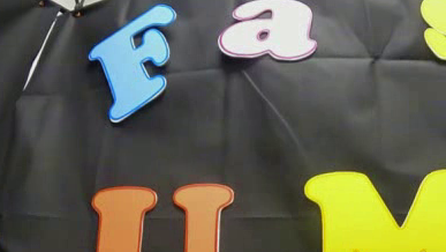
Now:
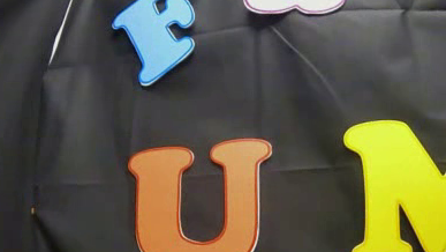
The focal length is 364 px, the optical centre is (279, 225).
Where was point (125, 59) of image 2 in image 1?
[97, 93]
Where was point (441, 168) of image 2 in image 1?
[399, 219]
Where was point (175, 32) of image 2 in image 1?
[149, 70]
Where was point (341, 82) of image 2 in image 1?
[306, 131]
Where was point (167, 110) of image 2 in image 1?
[134, 148]
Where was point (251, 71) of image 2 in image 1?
[219, 115]
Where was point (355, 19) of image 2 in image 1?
[324, 67]
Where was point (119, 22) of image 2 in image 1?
[95, 54]
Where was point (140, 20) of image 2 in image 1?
[116, 53]
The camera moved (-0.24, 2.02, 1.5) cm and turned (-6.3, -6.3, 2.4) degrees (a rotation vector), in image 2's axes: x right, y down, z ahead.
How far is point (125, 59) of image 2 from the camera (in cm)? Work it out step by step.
Same point in image 1: (97, 93)
Lens distortion: too large to triangulate
Depth ≈ 68.8 cm
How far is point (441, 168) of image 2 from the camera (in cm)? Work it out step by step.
Same point in image 1: (399, 219)
Lens distortion: too large to triangulate
Depth ≈ 55.4 cm
